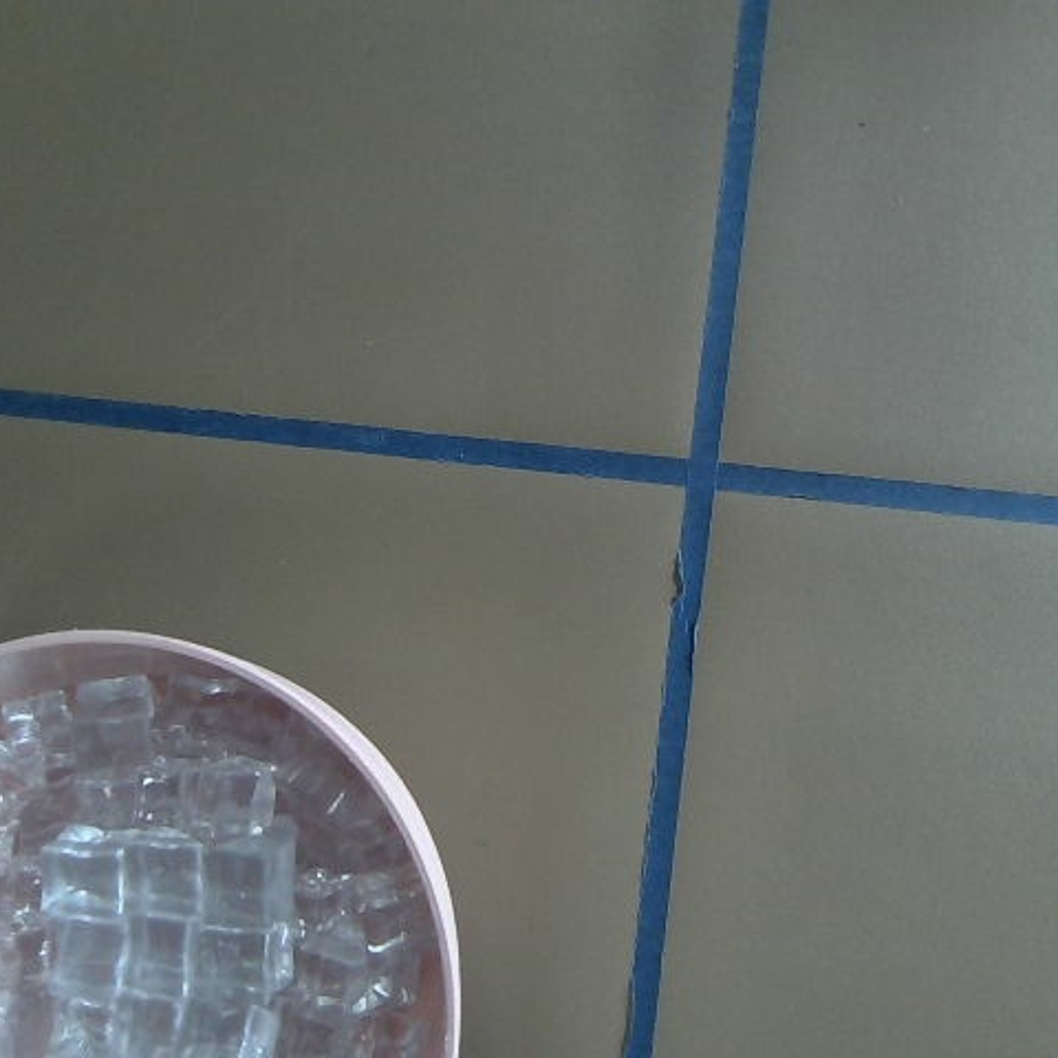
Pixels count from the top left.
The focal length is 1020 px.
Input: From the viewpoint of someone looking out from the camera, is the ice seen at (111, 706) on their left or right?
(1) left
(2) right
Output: 1
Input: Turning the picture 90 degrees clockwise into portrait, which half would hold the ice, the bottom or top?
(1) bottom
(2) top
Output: 2
